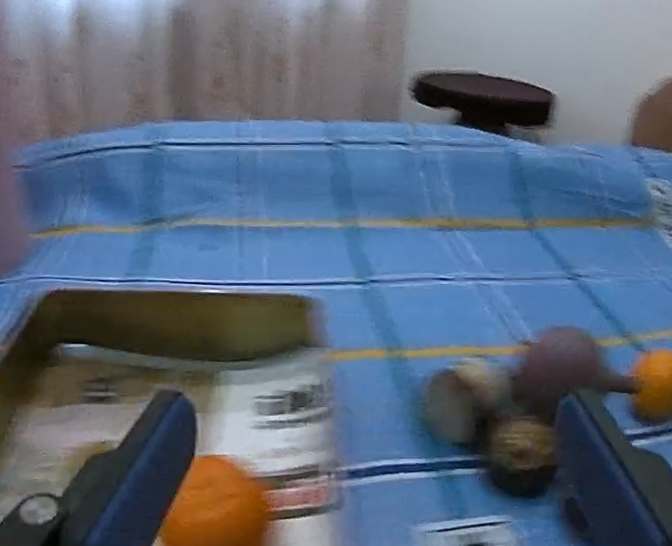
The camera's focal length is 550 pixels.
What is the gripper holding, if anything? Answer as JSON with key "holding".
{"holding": null}
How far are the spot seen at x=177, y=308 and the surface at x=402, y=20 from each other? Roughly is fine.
247 cm
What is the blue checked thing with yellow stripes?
A cloth
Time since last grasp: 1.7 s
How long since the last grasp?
1.7 s
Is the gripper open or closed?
Open
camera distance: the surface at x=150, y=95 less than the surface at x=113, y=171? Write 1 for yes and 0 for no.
0
